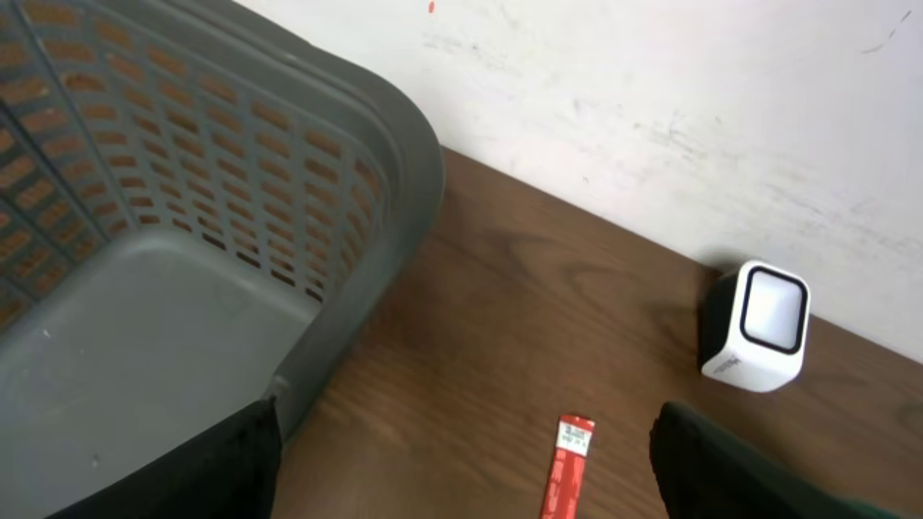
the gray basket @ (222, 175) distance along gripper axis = 25.4 cm
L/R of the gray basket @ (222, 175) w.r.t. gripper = left
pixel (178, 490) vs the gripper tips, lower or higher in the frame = lower
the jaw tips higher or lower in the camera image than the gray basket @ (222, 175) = lower
